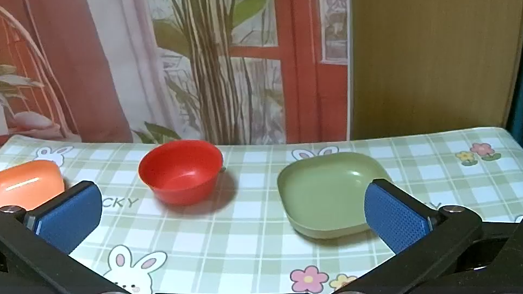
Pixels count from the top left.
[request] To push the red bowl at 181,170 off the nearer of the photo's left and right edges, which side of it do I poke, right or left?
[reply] Right.
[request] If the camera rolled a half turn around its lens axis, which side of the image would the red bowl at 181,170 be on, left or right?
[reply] Right.
